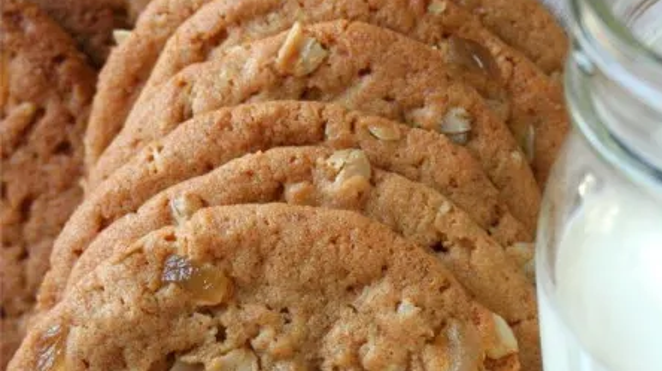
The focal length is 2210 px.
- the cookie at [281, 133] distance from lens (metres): 0.399
